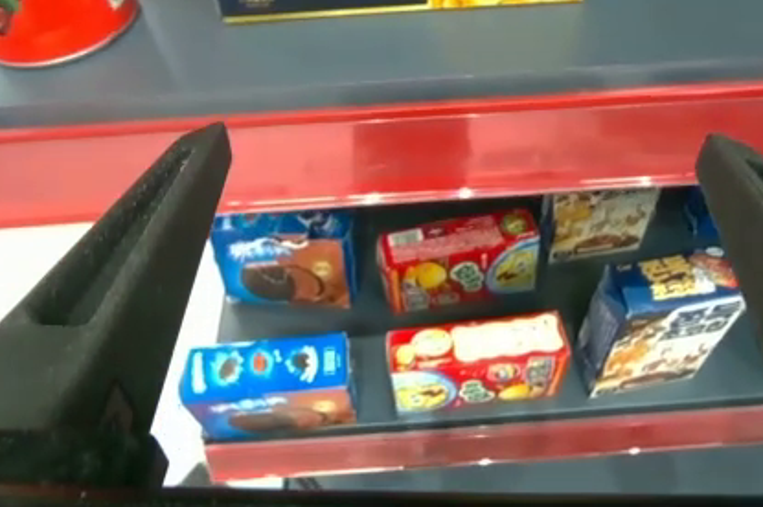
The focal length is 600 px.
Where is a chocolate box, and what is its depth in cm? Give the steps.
Pixel: (466, 362)
Endpoints: (391, 374), (568, 351)
Apparent size = sqrt((568 - 391)**2 + (374 - 351)**2) = 178 px
True size ~ 14.1 cm
Distance = focal length * true size / apparent size = 600 * 14.1 / 178 = 47.5 cm
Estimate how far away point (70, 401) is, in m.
0.068
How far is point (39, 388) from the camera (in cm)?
6.8
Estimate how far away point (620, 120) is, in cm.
22.6
